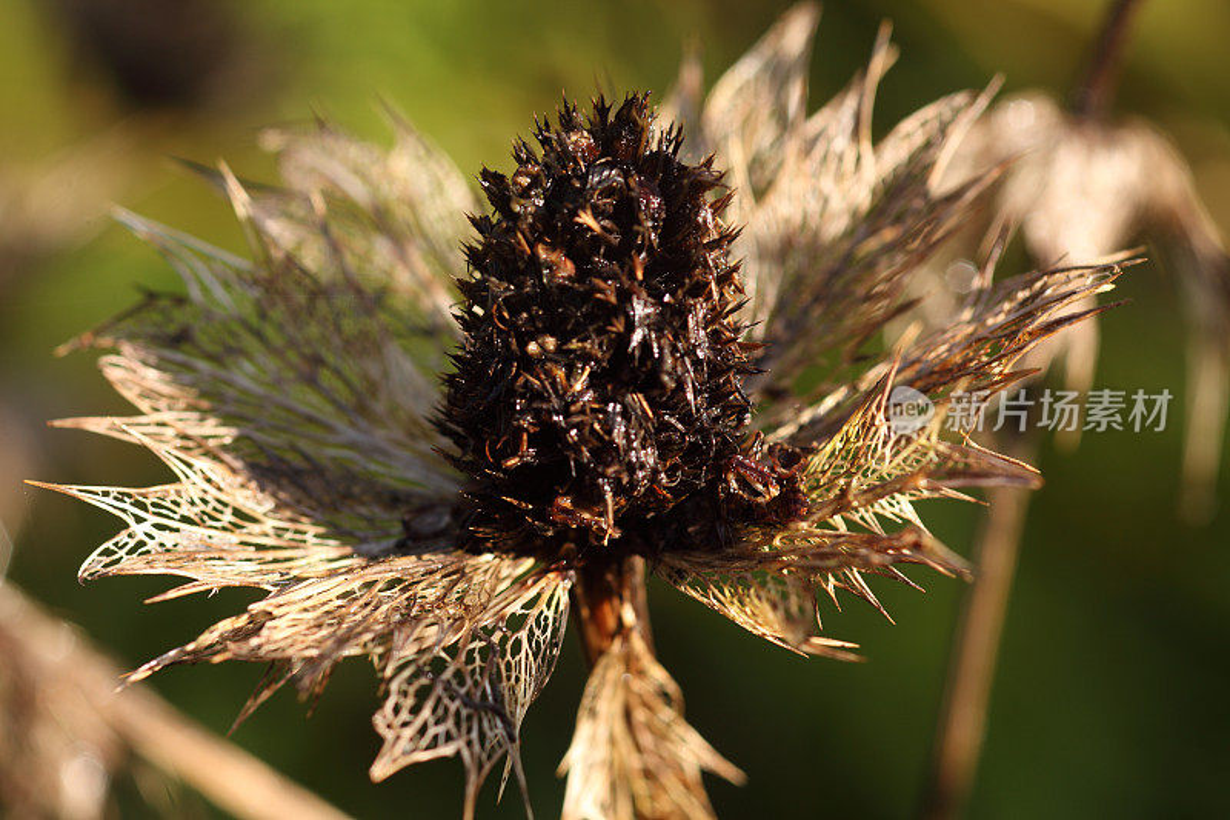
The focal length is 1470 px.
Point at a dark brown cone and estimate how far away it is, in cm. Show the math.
Location: (598, 345)
Edge pixels: (589, 548), (608, 105)
Size in pixels = sqrt((608 - 589)**2 + (548 - 105)**2) = 443 px
Physical size ~ 2.9 cm
Distance from the camera = focal length * physical size / size in pixels = 1470 * 2.9 / 443 = 9.6 cm
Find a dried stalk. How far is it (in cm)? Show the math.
Location: (977, 654)
Edge pixels: (940, 817), (1023, 445)
Size in pixels = sqrt((1023 - 940)**2 + (817 - 445)**2) = 381 px
Physical size ~ 3.4 cm
Distance from the camera = focal length * physical size / size in pixels = 1470 * 3.4 / 381 = 13.1 cm
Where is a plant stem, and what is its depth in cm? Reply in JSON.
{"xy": [611, 603], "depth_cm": 10.1}
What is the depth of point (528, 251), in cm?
9.5
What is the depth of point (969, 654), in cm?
13.1
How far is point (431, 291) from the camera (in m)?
0.124
